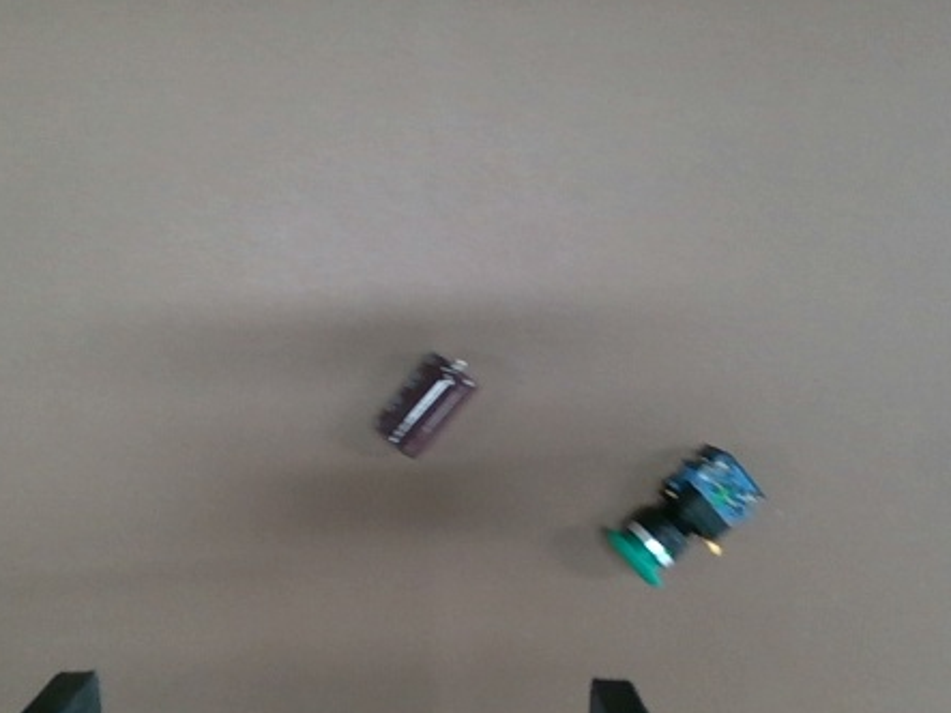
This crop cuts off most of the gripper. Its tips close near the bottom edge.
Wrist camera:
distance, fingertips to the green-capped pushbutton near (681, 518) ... 32.1 cm
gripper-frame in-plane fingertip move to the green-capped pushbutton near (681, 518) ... right by 16.0 cm and down by 4.0 cm
